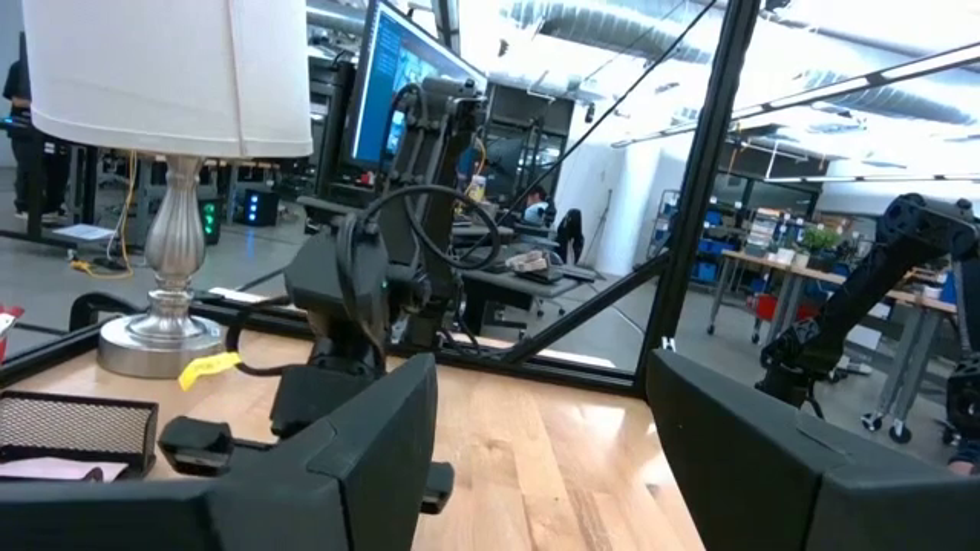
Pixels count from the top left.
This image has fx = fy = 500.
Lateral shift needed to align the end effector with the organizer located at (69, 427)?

left 32.8 centimetres

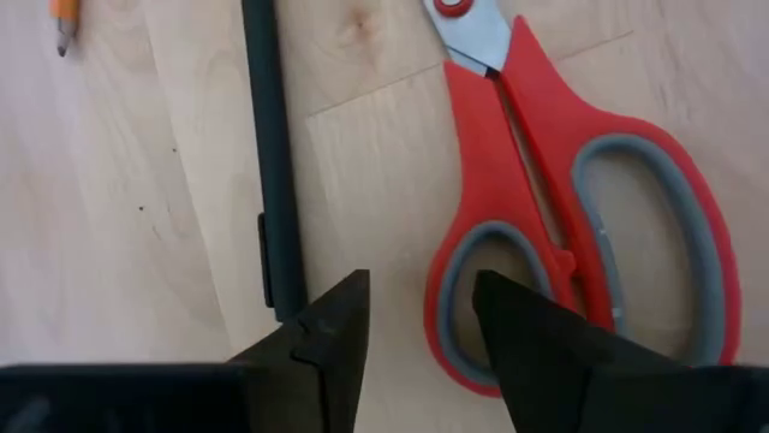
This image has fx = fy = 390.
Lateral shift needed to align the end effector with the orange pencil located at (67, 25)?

left 12.3 centimetres

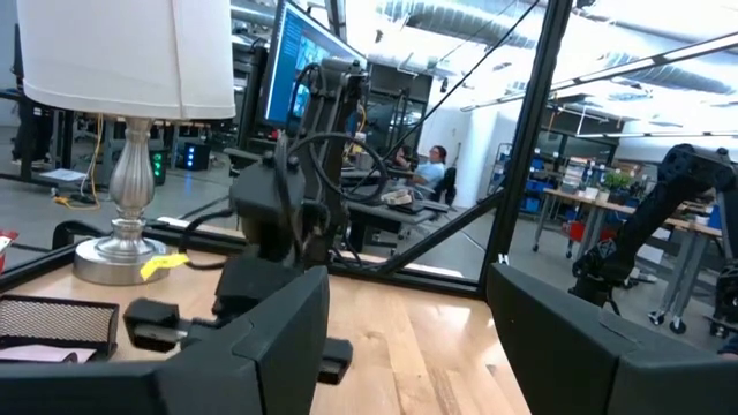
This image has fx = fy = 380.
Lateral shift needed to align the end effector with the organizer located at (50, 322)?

left 33.0 centimetres

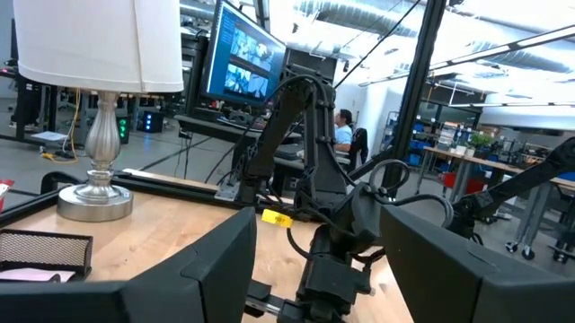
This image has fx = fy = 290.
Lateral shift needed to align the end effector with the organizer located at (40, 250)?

left 32.8 centimetres

